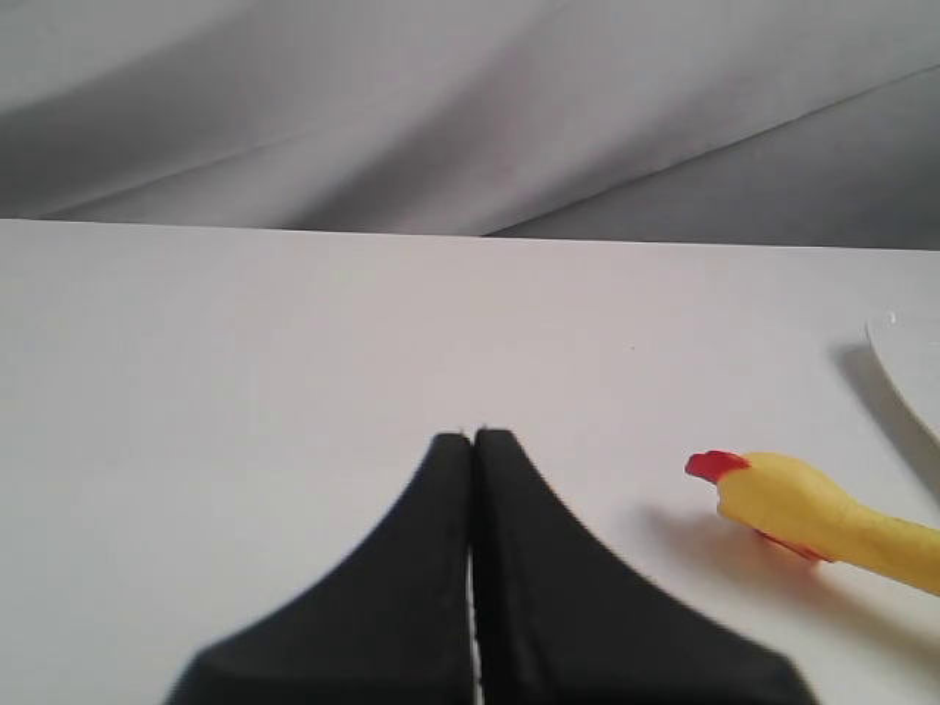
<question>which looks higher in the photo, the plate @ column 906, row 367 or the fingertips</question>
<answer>The plate @ column 906, row 367 is higher in the photo.</answer>
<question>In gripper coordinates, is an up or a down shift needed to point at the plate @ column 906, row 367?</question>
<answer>Move down.</answer>
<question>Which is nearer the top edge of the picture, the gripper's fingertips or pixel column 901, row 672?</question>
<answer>The gripper's fingertips are nearer the top of the picture than pixel column 901, row 672.</answer>
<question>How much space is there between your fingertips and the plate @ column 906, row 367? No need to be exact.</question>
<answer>I estimate 43 cm.</answer>
